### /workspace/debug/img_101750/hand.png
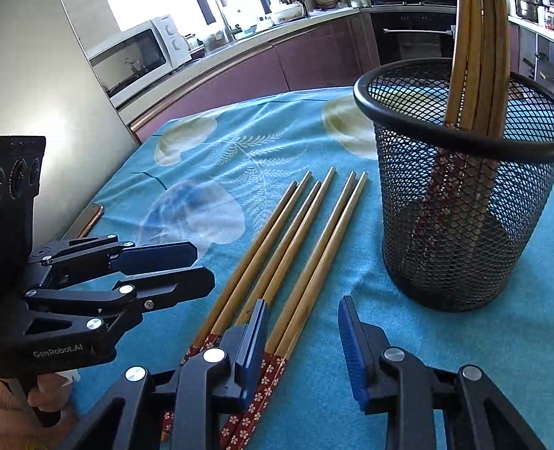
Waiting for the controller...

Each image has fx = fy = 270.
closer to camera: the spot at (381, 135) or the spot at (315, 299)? The spot at (381, 135) is closer.
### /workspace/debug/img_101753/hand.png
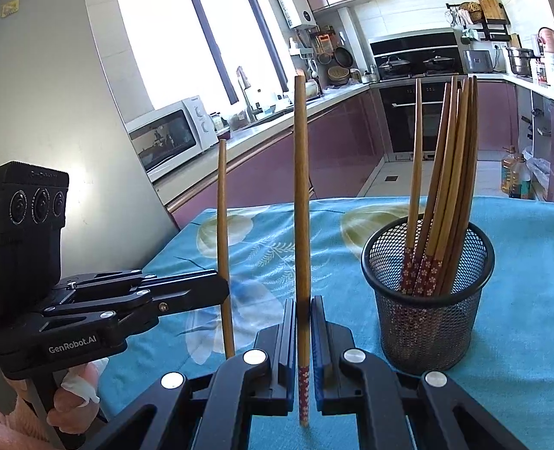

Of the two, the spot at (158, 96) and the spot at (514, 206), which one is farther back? the spot at (158, 96)
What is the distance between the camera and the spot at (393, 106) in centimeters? Depth: 202.4 cm.
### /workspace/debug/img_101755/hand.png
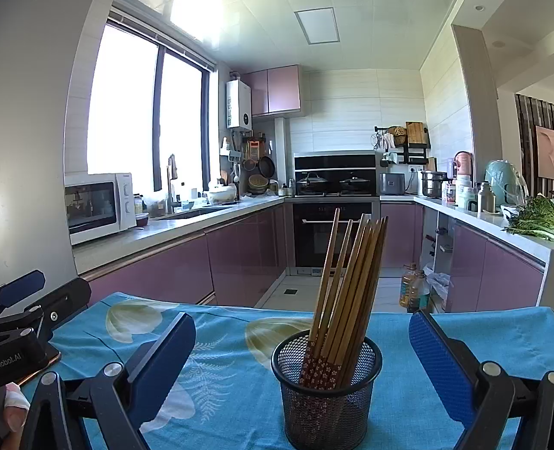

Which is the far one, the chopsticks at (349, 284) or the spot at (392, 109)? The spot at (392, 109) is deeper.
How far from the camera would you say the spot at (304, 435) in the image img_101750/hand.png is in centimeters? The spot at (304, 435) in the image img_101750/hand.png sits about 9.2 cm away.
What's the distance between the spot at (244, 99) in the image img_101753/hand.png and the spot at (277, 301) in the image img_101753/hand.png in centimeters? Around 159.5 cm, point to point.
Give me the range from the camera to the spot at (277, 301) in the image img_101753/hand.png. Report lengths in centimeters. Its depth is about 30.0 cm.
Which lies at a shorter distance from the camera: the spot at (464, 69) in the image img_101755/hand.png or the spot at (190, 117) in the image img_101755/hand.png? It looks like the spot at (464, 69) in the image img_101755/hand.png is nearer.
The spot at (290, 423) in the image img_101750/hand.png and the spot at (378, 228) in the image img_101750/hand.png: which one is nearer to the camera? The spot at (290, 423) in the image img_101750/hand.png sits closer.
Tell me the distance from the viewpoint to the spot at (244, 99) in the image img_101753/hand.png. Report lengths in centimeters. Close to 159.1 cm.
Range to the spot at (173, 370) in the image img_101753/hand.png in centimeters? The camera is 25.5 cm from the spot at (173, 370) in the image img_101753/hand.png.
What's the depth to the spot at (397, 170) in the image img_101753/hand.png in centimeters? Looks like 217.6 cm.
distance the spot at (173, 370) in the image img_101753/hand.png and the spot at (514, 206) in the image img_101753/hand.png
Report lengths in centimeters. Best guess: 47.6 cm.
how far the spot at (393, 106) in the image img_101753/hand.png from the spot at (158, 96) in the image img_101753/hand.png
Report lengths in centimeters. Around 188.6 cm, point to point.
